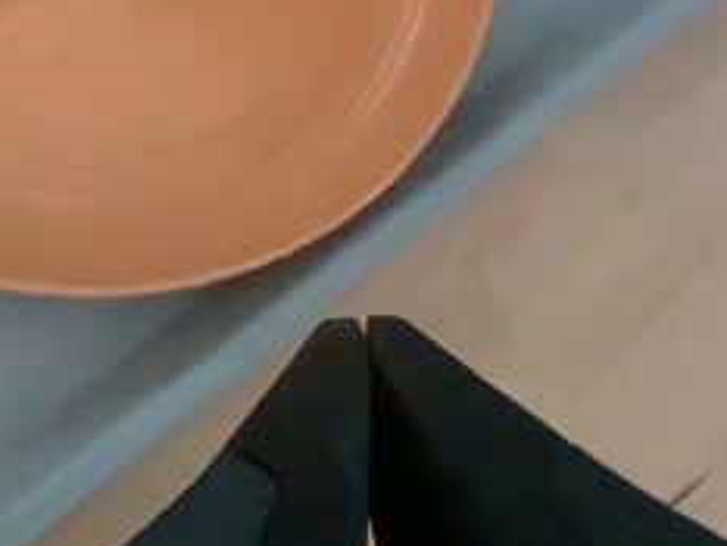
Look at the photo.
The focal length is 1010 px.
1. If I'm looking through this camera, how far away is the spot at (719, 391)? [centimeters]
36.2 cm.
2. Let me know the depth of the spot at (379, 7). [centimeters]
31.6 cm.
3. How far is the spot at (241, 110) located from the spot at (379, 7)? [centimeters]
5.7 cm.
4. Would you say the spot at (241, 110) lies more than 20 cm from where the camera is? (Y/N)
Y.
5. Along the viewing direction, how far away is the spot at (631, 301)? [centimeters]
35.2 cm.
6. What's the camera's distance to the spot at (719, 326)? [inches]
14.4 in.
